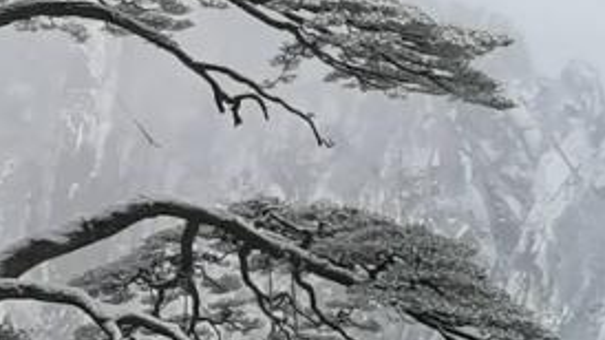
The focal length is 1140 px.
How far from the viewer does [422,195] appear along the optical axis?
79501mm

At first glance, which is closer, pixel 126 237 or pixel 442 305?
pixel 442 305

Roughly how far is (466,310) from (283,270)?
10.2 ft

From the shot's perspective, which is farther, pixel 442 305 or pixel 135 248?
pixel 135 248

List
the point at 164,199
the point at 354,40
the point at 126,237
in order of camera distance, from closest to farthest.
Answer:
the point at 354,40, the point at 164,199, the point at 126,237

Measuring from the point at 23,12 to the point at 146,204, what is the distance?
2.12m

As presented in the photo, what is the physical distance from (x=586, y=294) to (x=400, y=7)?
243 feet

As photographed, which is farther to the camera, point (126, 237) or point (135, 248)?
point (126, 237)

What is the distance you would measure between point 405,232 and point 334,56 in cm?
163

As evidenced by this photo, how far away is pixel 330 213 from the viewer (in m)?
10.7

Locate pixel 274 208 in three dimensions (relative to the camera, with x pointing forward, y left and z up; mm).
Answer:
(11097, 272, -374)

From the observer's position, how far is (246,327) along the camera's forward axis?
13494 mm

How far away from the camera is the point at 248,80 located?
410 inches

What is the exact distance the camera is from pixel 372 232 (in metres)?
10.0

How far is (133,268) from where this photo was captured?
38.7 feet

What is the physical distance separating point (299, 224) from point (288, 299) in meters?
1.03

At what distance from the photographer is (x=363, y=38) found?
889 cm

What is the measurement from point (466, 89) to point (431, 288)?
5.53ft

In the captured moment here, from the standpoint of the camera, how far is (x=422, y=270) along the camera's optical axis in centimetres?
972

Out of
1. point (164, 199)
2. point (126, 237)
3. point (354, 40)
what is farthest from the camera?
point (126, 237)

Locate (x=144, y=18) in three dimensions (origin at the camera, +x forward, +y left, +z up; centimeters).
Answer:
(1102, 155, 148)

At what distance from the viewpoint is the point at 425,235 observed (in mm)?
9900

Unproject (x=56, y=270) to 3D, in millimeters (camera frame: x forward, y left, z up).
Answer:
(70522, 15428, -6334)
